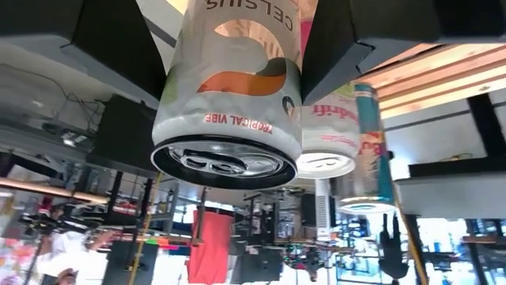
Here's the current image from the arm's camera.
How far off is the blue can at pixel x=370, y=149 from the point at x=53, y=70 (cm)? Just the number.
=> 241.2
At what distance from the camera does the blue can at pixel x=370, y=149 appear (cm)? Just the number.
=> 25.3
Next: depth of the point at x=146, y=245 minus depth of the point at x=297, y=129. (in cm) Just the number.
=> 260.3
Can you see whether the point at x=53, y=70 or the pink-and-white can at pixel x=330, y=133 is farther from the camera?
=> point at x=53, y=70
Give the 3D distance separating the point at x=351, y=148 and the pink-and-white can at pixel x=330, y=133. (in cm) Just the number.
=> 1.9
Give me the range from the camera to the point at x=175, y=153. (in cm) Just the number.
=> 10.1
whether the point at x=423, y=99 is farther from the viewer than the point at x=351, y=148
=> yes
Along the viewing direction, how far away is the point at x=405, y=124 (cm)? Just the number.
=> 220.9
